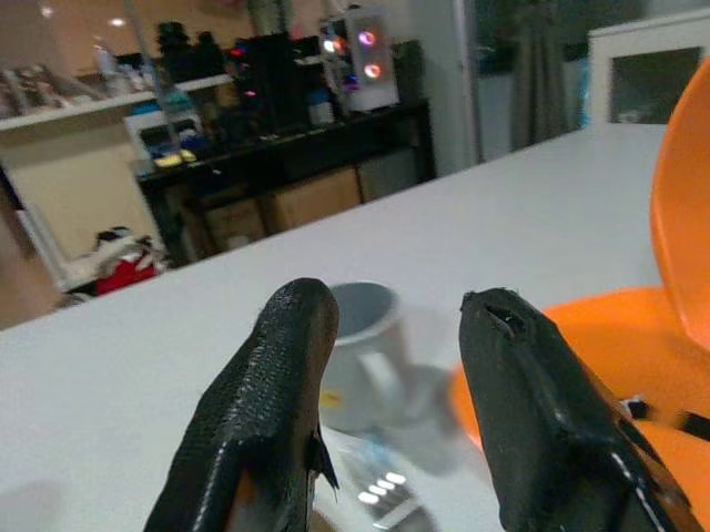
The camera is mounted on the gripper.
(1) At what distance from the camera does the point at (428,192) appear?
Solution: approx. 81.5 centimetres
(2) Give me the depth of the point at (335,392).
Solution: approx. 28.6 centimetres
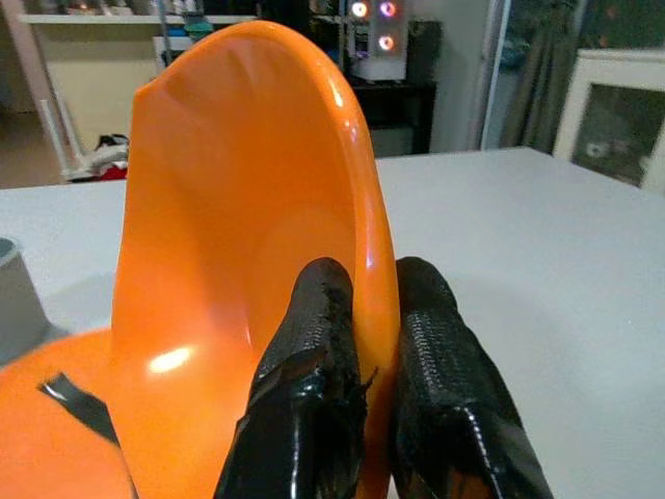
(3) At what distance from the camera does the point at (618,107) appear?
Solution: approx. 106.2 centimetres
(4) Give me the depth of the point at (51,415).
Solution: approx. 23.3 centimetres
